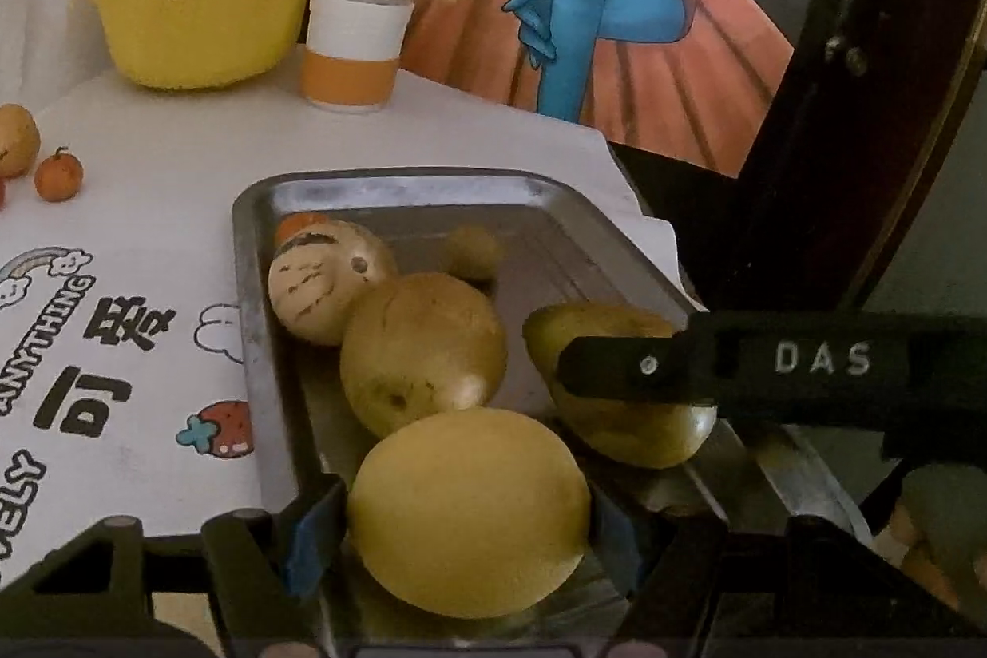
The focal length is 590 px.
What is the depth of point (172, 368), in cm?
20.3
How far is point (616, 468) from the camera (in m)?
0.21
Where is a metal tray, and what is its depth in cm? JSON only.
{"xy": [394, 184], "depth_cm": 32.9}
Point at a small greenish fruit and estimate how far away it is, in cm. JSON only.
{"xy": [471, 252], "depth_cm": 27.3}
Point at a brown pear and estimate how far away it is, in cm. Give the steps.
Location: (422, 350)
Endpoints: (339, 374), (501, 321)
Span in the image = √((501 - 339)² + (374 - 321)²) = 170 px
True span ≈ 5.5 cm
Distance from the camera = focal length × true span / span in the image = 590 × 5.5 / 170 = 19.1 cm
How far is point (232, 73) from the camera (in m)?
0.41
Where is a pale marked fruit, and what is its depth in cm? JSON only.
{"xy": [327, 287], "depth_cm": 20.6}
